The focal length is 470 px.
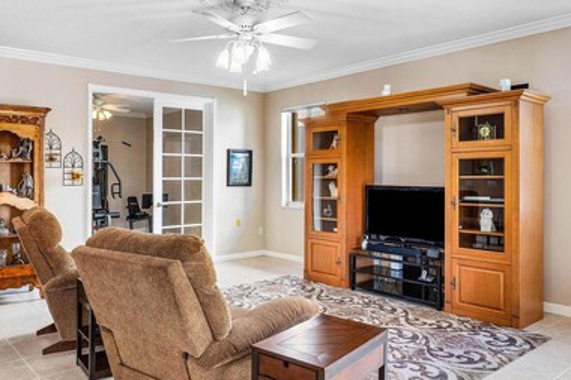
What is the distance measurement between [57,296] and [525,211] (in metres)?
3.87

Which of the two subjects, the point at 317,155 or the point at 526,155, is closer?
the point at 526,155

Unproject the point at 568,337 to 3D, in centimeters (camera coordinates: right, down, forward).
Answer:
(223, 117, 404)

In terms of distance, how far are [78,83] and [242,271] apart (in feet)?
10.3

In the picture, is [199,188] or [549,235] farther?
[199,188]

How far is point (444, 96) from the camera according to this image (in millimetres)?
4660

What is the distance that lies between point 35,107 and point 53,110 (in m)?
0.54

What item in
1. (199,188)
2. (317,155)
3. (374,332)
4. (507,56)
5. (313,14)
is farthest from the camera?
(199,188)

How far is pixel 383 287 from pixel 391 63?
8.63 ft

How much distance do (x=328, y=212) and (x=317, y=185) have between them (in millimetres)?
370

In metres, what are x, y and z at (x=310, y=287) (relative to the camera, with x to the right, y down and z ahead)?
(0.26, 1.12, 5.50)

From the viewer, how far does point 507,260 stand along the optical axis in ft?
14.1

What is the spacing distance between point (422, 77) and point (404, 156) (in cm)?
92

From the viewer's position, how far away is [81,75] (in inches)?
216

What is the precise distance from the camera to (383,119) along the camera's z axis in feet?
19.4

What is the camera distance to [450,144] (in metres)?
4.65

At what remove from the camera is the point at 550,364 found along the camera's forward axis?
136 inches

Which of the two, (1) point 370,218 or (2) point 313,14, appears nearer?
(2) point 313,14

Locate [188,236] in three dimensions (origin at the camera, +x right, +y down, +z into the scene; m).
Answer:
(-0.42, 0.20, 2.00)

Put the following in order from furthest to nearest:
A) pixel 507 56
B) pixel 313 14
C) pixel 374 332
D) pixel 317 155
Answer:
pixel 317 155 > pixel 507 56 > pixel 313 14 > pixel 374 332

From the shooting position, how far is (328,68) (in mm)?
6261

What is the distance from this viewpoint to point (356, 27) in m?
4.53

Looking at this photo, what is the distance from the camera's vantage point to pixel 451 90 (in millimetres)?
4589
